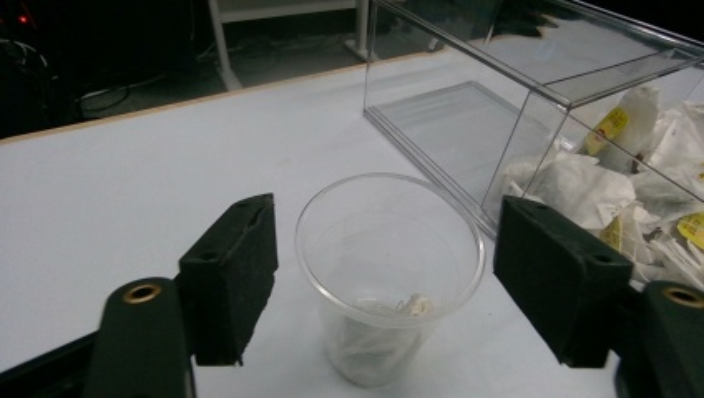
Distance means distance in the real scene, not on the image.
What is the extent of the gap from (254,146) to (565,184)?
0.24 meters

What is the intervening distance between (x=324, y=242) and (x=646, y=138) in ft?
0.72

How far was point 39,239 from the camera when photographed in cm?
23.7

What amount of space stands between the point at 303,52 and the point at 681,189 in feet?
6.44

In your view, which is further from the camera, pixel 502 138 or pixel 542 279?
pixel 502 138

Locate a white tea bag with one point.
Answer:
(412, 307)

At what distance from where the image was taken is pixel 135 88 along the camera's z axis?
163.9 cm

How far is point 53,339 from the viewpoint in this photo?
193 mm

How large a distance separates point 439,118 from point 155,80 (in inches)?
70.49

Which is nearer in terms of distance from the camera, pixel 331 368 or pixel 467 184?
pixel 331 368

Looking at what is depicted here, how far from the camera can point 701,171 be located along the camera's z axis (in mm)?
214

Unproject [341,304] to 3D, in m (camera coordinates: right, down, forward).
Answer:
(-0.004, 0.033, 0.115)

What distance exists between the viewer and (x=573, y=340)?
7.1 centimetres

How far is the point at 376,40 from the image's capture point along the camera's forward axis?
302 millimetres

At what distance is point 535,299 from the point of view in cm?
8.3

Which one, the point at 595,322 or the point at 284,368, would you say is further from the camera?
the point at 284,368

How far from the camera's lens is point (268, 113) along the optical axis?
354mm

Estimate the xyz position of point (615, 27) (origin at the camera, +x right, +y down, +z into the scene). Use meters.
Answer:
(0.205, -0.134, 0.279)

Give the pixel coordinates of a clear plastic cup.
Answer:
[387, 266]
